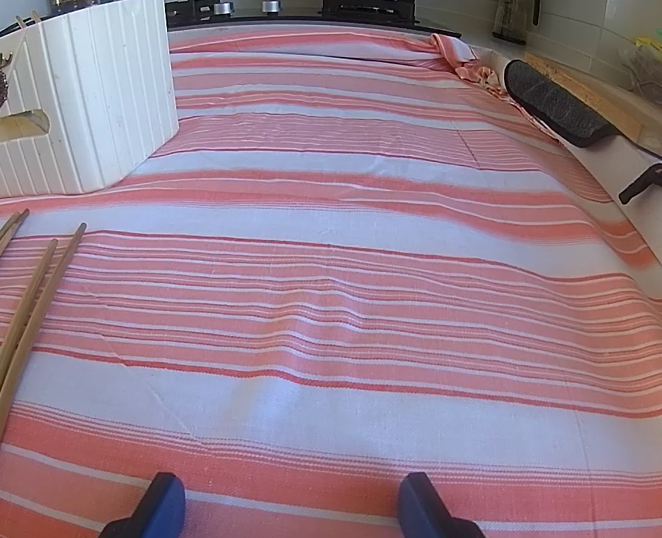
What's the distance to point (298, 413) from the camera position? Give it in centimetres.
Approximately 13.2 centimetres
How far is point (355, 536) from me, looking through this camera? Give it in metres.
Approximately 0.100 metres
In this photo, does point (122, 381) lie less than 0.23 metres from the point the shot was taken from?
Yes
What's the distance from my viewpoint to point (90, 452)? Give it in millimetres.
Approximately 112 millimetres
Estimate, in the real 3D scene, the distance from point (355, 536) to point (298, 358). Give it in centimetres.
Approximately 6.7 centimetres
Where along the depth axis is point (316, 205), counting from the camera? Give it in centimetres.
Approximately 23.3 centimetres
